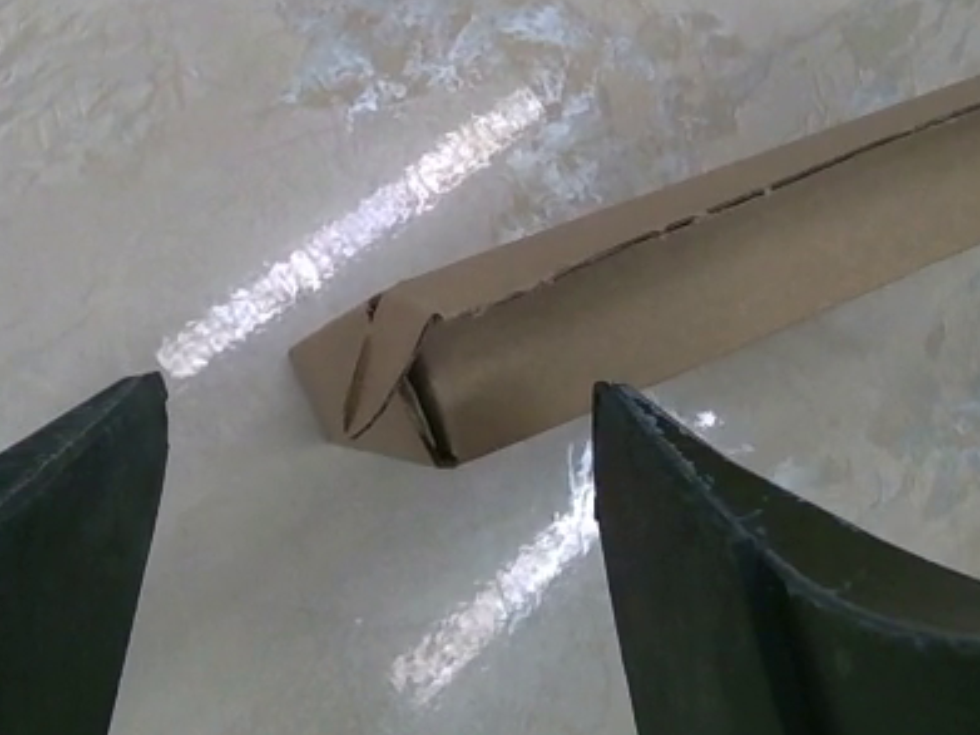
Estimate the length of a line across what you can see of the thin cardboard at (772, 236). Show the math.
Real size ≈ 3.2 cm
Edge pixels: (745, 159), (802, 317)
Size in pixels = √((802 − 745)² + (317 − 159)²) = 168 px
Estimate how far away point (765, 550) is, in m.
0.08
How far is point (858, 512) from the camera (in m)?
0.32
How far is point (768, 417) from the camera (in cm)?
31.9
